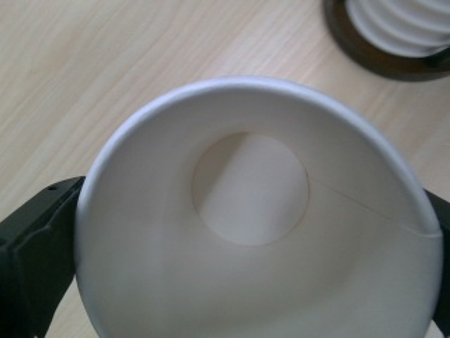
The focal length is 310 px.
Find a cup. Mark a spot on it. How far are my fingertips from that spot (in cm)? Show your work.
Where the fingertips would meet: at (223, 189), depth ≈ 11.4 cm
Cup: at (251, 211), depth ≈ 12.9 cm
Ahead = object depth − fingertip depth = 12.9 − 11.4 = 1.5 cm
Right of the fingertips ≈ 1.3 cm
Down from the fingertips ≈ 1.1 cm
Distance = √(ahead² + right² + down²) = √(1.5² + 1.3² + 1.1²) = 2.3 cm
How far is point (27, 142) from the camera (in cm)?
20.9
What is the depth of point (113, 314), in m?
0.076
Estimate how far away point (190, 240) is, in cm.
11.1
